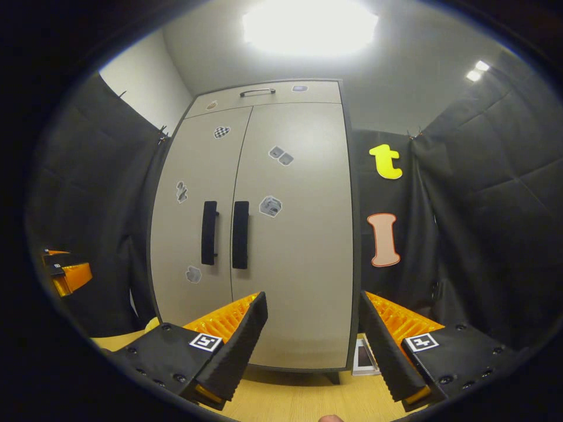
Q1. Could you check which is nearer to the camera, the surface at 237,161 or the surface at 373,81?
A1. the surface at 237,161

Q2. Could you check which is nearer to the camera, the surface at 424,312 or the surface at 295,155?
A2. the surface at 295,155

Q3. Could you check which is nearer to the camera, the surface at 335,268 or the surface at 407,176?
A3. the surface at 335,268

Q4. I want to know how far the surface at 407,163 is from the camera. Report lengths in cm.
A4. 96.0 centimeters

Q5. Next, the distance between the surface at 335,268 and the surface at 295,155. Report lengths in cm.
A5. 28.4 centimeters

